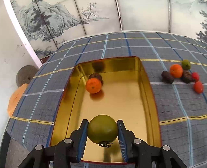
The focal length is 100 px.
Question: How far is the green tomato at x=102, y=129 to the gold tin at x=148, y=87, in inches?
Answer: They're about 5.1 in apart.

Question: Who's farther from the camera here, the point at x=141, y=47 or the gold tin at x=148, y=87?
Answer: The point at x=141, y=47, I'd say.

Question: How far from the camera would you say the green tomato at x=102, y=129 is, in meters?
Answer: Approximately 0.096 m.

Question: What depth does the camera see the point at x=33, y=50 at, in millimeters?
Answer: The depth is 1322 mm.

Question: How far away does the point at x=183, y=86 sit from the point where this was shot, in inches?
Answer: The camera is 8.1 in from the point at x=183, y=86.

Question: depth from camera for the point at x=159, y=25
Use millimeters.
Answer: Roughly 733 mm.

